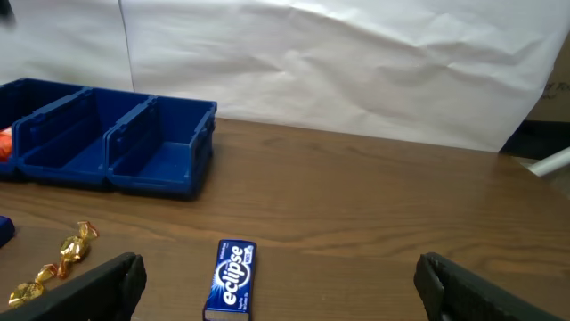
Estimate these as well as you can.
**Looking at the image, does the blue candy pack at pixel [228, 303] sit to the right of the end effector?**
No.

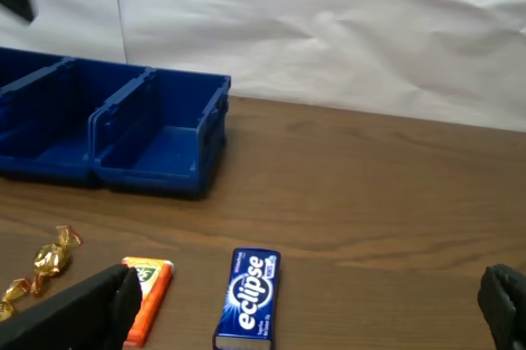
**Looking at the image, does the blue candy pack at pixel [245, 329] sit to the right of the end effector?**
No.

